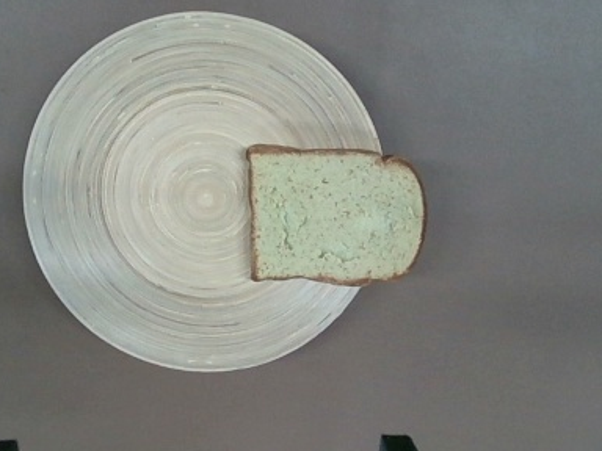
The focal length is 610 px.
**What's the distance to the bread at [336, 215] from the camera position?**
Around 49.4 centimetres

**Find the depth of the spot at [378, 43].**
Around 51.5 centimetres

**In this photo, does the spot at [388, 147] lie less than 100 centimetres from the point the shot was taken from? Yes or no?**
Yes

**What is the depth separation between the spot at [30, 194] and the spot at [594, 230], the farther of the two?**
Around 8.4 centimetres

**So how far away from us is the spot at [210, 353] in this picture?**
Around 53.0 centimetres

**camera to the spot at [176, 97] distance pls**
Around 49.8 centimetres

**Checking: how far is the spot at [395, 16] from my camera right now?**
Around 51.0 centimetres

